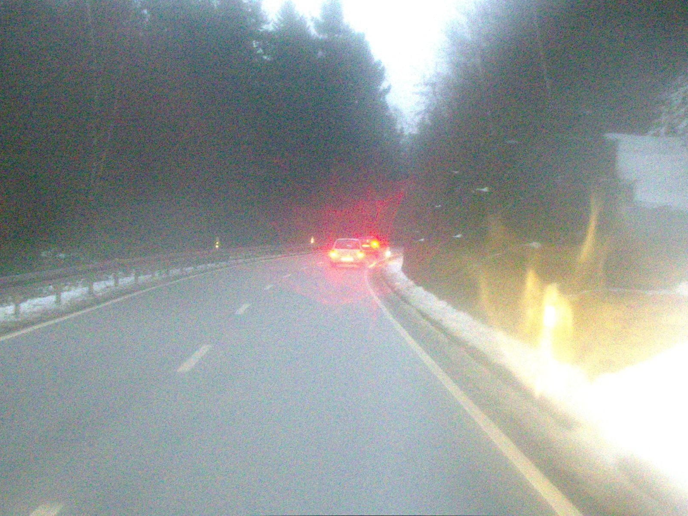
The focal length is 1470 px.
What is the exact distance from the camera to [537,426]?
1234 centimetres

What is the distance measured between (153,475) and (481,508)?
2.25 m

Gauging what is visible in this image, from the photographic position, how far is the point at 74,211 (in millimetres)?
52470

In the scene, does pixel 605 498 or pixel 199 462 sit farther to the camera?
pixel 199 462

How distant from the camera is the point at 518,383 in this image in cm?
1543

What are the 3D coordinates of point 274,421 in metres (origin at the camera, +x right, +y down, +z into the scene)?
(-0.58, 1.35, 12.31)

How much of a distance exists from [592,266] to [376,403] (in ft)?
14.9

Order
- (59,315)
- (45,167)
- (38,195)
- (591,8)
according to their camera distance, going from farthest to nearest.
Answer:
1. (45,167)
2. (38,195)
3. (591,8)
4. (59,315)

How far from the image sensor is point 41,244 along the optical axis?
4729 centimetres

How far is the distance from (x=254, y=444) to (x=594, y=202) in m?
9.94

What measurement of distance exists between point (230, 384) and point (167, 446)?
13.9 ft

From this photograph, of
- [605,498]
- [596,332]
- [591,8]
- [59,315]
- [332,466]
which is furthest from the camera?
[591,8]

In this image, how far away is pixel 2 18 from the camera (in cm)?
4186

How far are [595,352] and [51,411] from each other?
5324 mm

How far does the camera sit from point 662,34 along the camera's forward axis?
37.1 metres

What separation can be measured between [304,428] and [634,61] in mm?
32562

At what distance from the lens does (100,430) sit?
457 inches

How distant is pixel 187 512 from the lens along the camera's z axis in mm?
8283

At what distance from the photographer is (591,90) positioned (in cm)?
4098

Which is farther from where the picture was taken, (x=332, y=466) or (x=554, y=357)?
(x=554, y=357)

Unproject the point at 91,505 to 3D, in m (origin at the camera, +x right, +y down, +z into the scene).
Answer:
(-1.44, 1.40, 8.42)

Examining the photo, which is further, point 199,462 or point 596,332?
point 596,332

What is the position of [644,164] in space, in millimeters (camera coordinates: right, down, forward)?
(4813, -1479, 23514)
